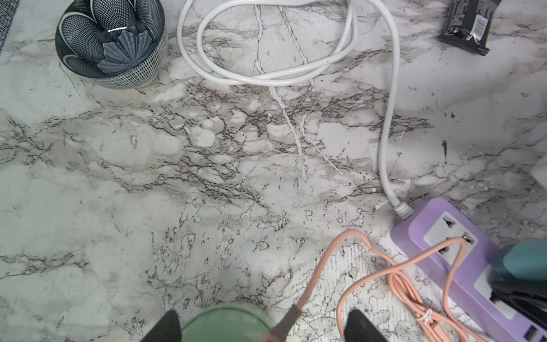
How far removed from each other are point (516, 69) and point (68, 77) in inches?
20.88

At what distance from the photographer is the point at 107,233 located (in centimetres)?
23.1

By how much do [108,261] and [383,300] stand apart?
0.882 feet

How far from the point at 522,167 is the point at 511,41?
150mm

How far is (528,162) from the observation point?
26.2cm

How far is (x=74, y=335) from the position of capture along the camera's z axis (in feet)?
0.66

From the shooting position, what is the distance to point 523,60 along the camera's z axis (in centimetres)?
30.1

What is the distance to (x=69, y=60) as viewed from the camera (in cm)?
23.1

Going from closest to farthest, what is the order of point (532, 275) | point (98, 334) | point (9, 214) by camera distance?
point (532, 275) < point (98, 334) < point (9, 214)

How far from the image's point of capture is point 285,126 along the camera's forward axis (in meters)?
0.27

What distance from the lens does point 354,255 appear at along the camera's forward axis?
0.23 meters

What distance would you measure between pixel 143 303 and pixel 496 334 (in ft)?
1.02

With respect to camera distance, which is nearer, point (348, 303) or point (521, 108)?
point (348, 303)

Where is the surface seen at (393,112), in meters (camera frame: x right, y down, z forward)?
(0.132, -0.060, 0.278)

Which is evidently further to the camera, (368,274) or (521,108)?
(521,108)

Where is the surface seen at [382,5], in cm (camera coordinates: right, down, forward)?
(13.0, -18.6, 31.0)

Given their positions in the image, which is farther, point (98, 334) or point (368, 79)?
point (368, 79)

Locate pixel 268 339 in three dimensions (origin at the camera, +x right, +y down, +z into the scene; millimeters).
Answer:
(-3, 78, 112)

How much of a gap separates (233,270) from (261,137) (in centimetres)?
13.5

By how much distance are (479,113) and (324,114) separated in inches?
6.56

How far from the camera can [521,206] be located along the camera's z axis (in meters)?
0.25

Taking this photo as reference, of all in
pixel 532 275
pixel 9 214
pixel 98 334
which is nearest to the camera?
pixel 532 275

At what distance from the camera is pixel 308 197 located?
9.69 inches
